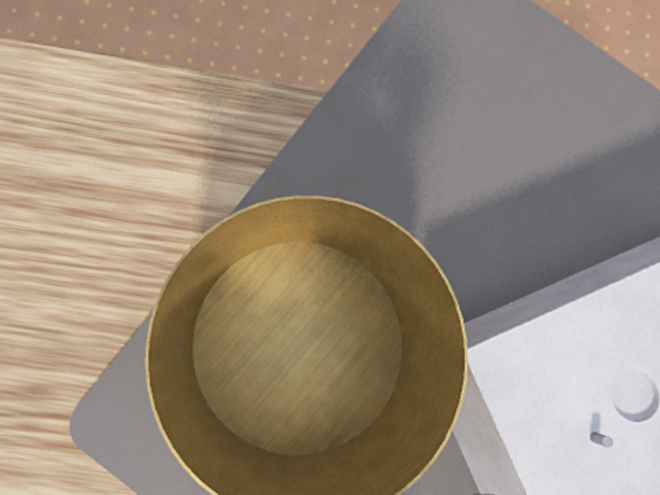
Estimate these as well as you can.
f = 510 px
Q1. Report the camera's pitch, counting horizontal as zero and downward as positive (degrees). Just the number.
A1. 79

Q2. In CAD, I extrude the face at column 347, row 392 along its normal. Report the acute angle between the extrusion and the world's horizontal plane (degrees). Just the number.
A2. 90

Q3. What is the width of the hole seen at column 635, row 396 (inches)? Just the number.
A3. 0.9

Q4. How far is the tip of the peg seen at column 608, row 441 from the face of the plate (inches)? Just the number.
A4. 0.4

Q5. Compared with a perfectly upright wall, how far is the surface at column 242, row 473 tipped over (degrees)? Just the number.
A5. 1

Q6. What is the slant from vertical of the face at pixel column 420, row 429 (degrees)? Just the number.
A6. 0

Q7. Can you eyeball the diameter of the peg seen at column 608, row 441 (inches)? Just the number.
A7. 0.2

